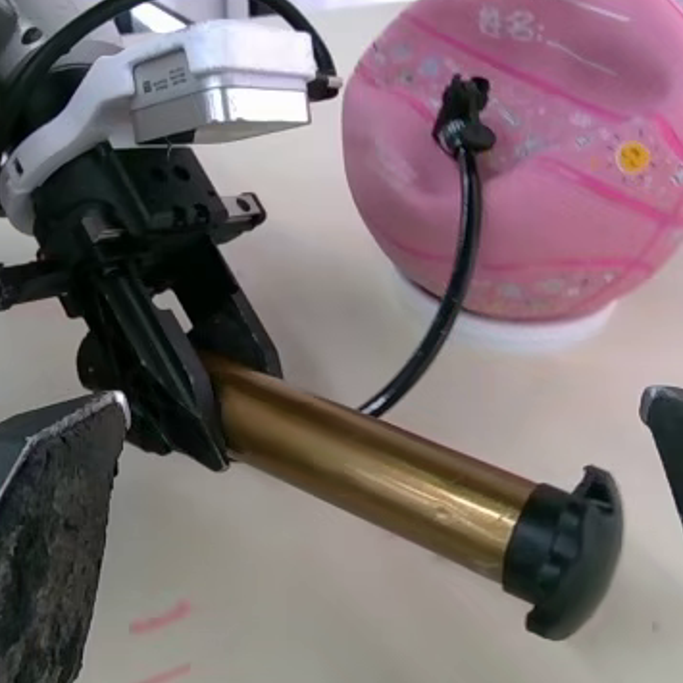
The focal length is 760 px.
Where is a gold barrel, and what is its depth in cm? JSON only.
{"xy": [431, 495], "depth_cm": 20.8}
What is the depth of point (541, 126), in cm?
33.5
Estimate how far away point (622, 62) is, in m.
0.304
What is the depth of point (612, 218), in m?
0.298
